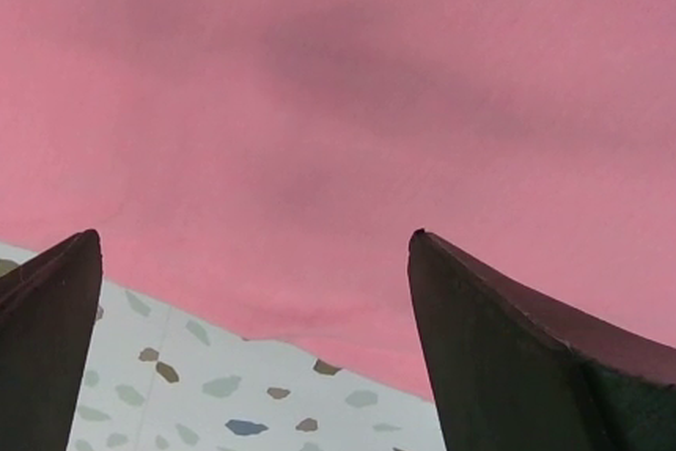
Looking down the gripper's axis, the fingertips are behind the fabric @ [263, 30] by 8.0 cm.
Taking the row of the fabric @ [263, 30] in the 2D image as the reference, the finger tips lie below it.
